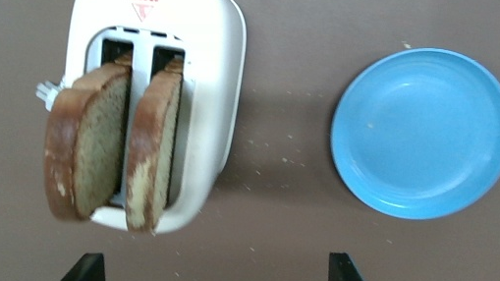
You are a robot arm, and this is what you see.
If the camera were rotated 180 degrees about its viewing axis, would the toaster appear to the right of the gripper?
A: no
B: yes
Answer:
B
For a grab at the centre of this view, which way would the grab be too far relative to the toaster, left or right?
A: right
B: left
Answer:
A
Would a person facing the camera need to reach to their right to get the blue plate located at (422, 137)?
A: yes
B: no
Answer:
B
Would nudging the camera leftward bring the blue plate located at (422, 137) closer to the middle of the view?
A: yes
B: no
Answer:
B
